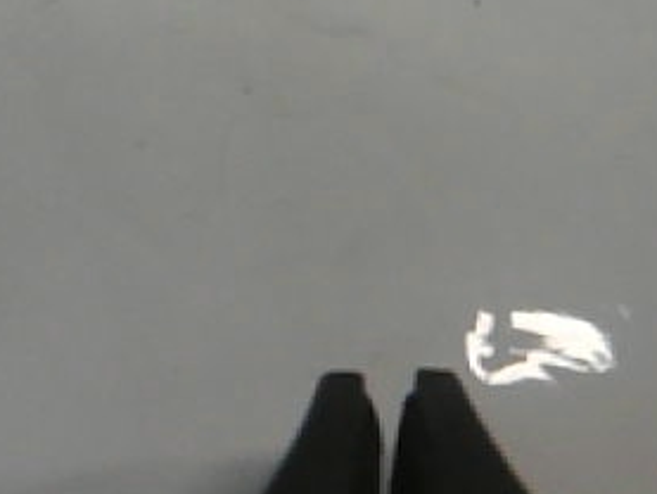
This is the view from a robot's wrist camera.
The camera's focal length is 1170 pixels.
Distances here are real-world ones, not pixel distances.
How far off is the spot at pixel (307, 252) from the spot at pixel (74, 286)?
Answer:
about 2.9 centimeters
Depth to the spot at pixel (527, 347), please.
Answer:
about 14.6 centimeters
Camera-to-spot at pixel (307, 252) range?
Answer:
about 14.8 centimeters
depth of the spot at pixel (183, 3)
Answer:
about 14.9 centimeters
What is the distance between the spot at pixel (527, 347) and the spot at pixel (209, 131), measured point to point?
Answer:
about 4.8 centimeters
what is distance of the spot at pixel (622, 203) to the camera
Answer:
about 14.5 centimeters
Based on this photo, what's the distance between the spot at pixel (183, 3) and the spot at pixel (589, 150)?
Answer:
about 5.5 centimeters
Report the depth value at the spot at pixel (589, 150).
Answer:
about 14.5 centimeters
